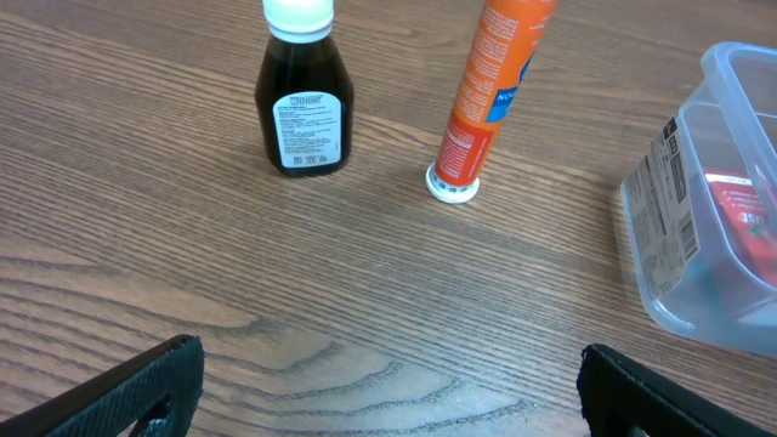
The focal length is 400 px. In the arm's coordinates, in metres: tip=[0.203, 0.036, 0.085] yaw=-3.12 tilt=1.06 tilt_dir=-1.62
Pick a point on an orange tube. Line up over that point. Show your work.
Orange tube: pixel (487, 84)
Spot straight below the gripper: (361, 418)
Gap right in the image ≈ 0.047 m
Gap up in the image ≈ 0.127 m
Image right, in the arm's axes = (cos(yaw), sin(yaw)) = (cos(-3.12), sin(-3.12)) = (-1.000, -0.022)
Image up, in the arm's axes = (-sin(yaw), cos(yaw)) = (0.022, -1.000)
Move = gap right × image right + gap up × image up = 0.047 × (-1.000, -0.022) + 0.127 × (0.022, -1.000) = (-0.044, -0.128) m
Target = tip + move = (0.203, 0.036) + (-0.044, -0.128) = (0.159, -0.092) m
Length of the move = √((-0.044)² + (-0.128)²) = 0.135 m
Already lined up (within 0.02 m)? 0.135 ≥ 0.02, so no
